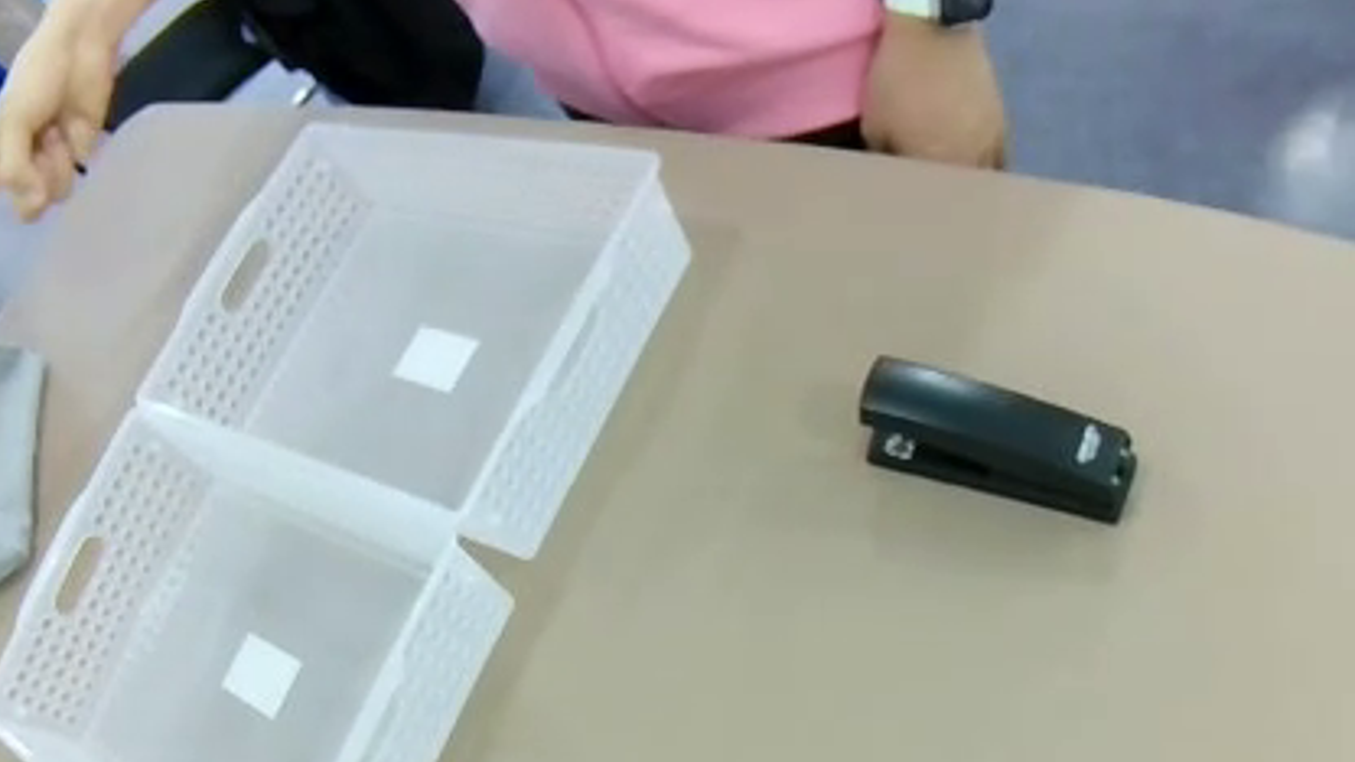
1. Roughly how long would you say the black stapler is?
around 5 in
2. What's the z-distance of the black stapler from the camera?
around 19 in
